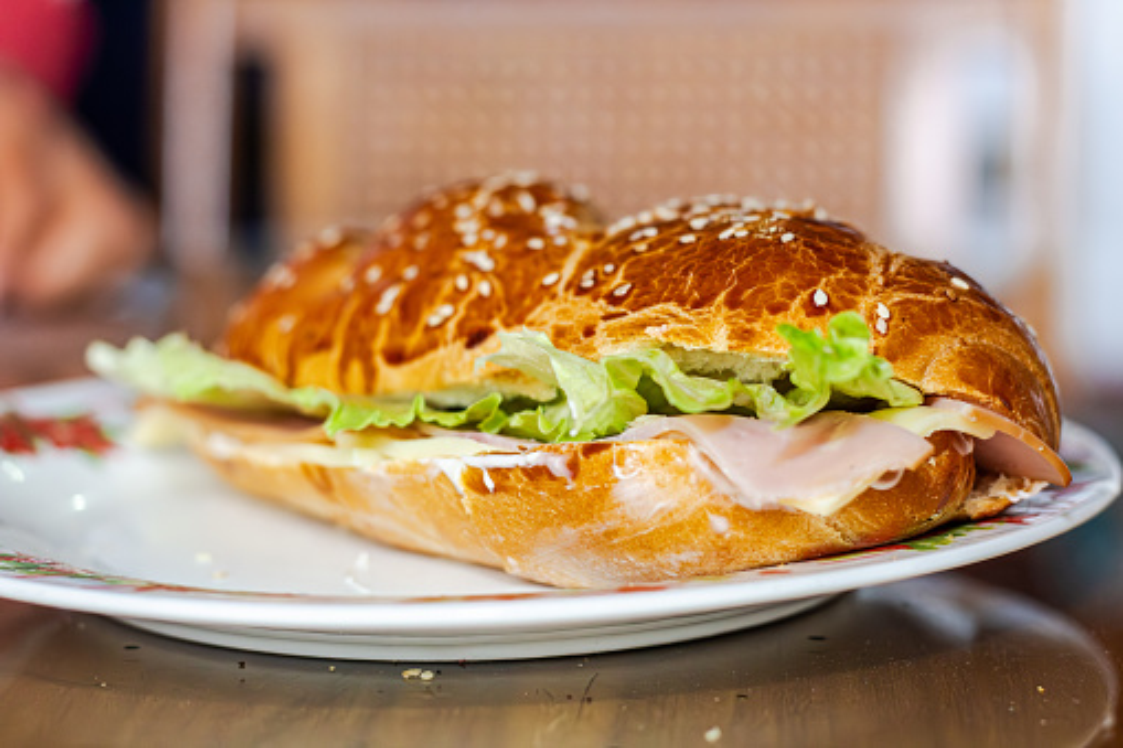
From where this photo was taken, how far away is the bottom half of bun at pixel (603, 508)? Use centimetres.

33.1

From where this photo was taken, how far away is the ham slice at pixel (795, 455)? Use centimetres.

31.8

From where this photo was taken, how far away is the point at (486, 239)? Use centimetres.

39.5

